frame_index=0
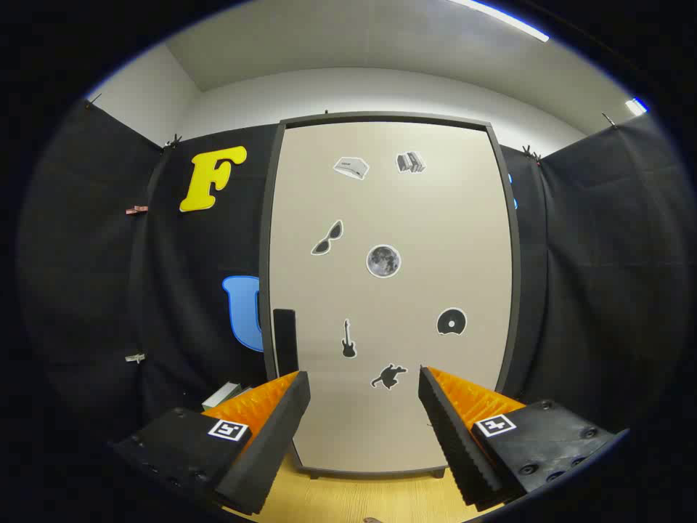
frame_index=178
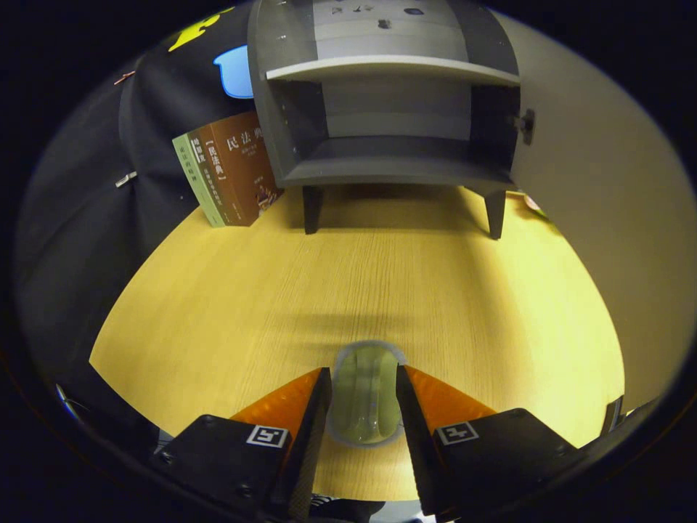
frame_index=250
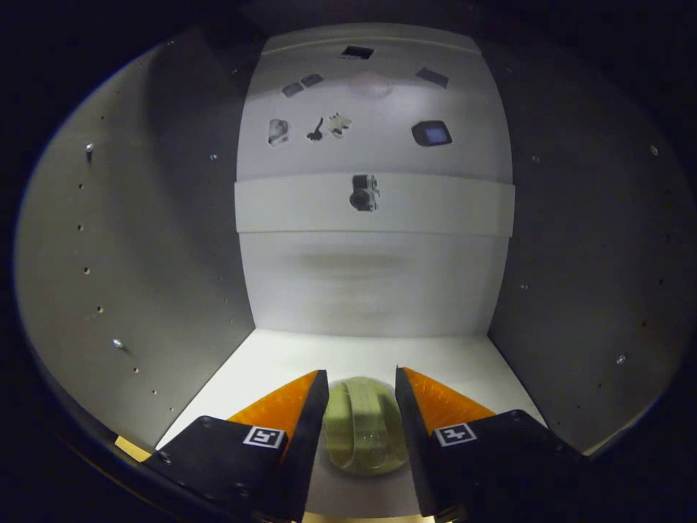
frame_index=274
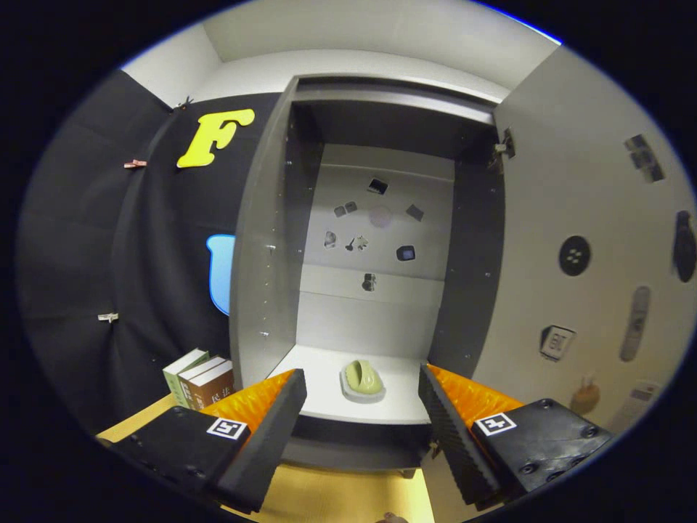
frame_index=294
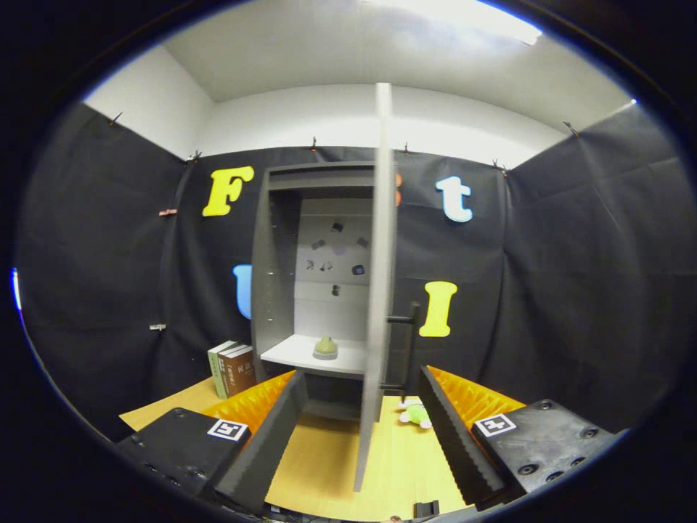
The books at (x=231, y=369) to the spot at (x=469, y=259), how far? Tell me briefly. Straight line: 1151 millimeters.
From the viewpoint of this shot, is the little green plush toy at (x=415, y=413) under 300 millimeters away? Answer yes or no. no
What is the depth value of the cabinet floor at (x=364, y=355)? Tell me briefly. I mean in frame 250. The camera is 260 millimeters from the cabinet floor at (x=364, y=355).
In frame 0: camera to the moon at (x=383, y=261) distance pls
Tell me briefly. I'd estimate 309 millimeters.
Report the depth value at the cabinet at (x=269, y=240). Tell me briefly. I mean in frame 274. That's 365 millimeters.
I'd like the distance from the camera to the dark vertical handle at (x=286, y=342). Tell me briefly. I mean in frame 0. Roughly 317 millimeters from the viewpoint.
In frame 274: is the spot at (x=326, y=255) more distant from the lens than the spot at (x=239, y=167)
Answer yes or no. no
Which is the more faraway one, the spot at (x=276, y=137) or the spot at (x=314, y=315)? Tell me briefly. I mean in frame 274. Probably the spot at (x=314, y=315).
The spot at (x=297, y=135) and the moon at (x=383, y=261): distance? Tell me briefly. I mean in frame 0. I get 284 millimeters.
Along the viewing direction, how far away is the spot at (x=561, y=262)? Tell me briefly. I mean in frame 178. Around 291 millimeters.
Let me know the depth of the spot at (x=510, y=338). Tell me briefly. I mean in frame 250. Close to 217 millimeters.
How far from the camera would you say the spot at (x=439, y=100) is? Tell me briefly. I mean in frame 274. Roughly 291 millimeters from the viewpoint.
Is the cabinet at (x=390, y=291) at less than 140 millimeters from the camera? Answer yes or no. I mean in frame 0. no
